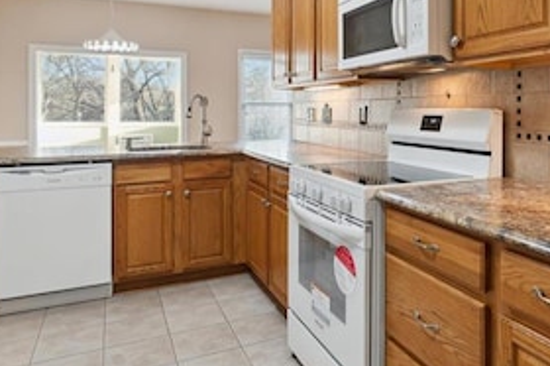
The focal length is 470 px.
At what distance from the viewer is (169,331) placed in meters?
2.73

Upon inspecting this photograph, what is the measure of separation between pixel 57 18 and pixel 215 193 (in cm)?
391

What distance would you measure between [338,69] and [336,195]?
35.6 inches

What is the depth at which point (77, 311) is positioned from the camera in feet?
10.1

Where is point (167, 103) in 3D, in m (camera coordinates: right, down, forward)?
(-1.32, -1.09, 6.45)

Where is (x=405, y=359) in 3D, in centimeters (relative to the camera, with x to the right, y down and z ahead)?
(42, 53, 150)

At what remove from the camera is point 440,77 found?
2110 millimetres

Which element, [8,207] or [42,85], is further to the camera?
[42,85]

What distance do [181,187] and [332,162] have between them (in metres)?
1.22

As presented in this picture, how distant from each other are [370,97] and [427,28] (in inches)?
49.3

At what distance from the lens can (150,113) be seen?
6397mm

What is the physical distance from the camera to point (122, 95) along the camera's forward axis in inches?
247

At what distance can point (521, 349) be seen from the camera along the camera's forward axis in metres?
1.02

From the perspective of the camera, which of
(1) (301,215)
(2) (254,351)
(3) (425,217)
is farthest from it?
(2) (254,351)

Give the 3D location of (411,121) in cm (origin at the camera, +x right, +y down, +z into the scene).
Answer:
(66, -30, 215)

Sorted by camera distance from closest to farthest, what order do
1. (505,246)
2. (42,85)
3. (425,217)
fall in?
1. (505,246)
2. (425,217)
3. (42,85)

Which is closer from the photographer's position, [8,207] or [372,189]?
[372,189]

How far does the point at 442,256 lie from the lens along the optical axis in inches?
49.0

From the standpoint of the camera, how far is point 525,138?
162cm

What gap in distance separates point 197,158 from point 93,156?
0.59 m

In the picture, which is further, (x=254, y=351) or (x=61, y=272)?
(x=61, y=272)

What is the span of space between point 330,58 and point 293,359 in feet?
4.86

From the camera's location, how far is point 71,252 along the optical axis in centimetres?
309
